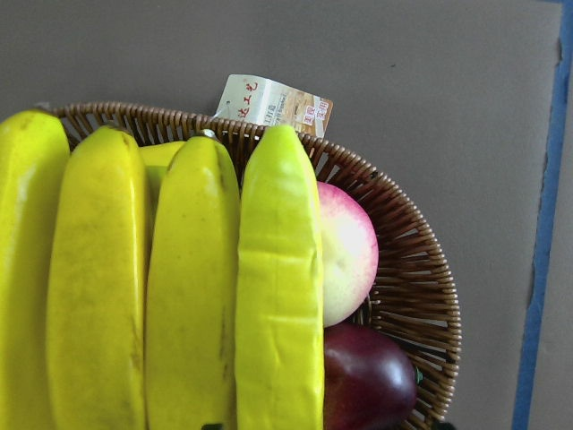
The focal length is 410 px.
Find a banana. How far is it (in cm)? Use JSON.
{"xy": [100, 253], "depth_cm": 16.6}
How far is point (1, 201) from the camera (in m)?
0.175
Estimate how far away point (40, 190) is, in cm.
18.2
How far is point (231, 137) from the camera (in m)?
0.235
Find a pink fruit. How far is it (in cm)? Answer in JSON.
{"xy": [349, 235], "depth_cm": 19.4}
